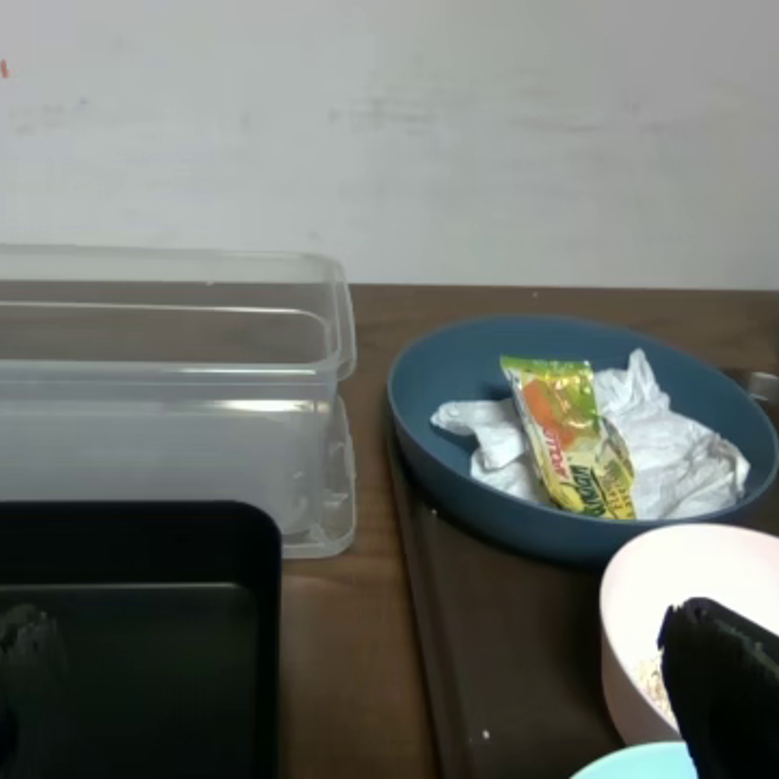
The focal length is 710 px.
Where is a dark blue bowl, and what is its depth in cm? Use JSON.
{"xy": [446, 368], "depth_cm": 43.9}
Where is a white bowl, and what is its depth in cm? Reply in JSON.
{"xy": [725, 563], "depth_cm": 29.3}
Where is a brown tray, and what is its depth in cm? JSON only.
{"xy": [505, 604], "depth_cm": 31.6}
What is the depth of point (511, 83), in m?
0.54
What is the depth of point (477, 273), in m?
0.62
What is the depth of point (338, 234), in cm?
59.6
